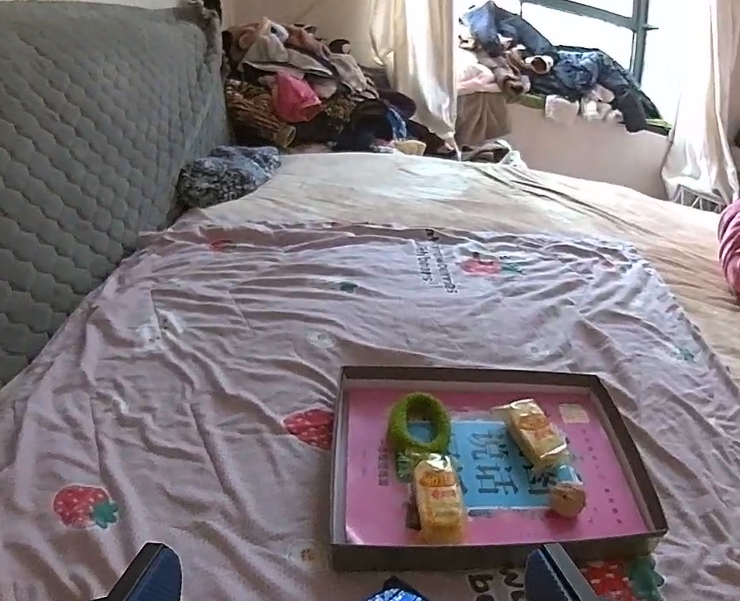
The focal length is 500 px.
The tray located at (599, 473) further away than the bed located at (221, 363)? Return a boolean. False
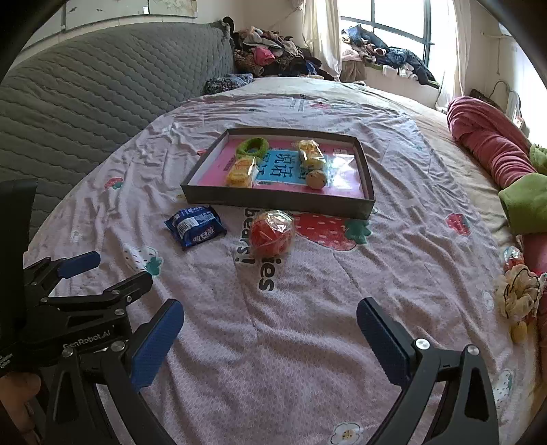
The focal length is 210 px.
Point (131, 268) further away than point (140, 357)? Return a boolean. True
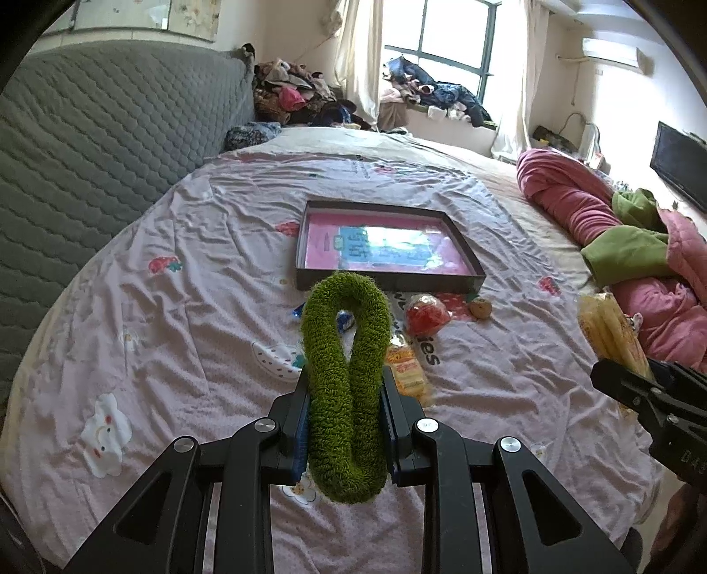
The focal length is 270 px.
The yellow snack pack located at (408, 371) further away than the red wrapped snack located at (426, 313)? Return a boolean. False
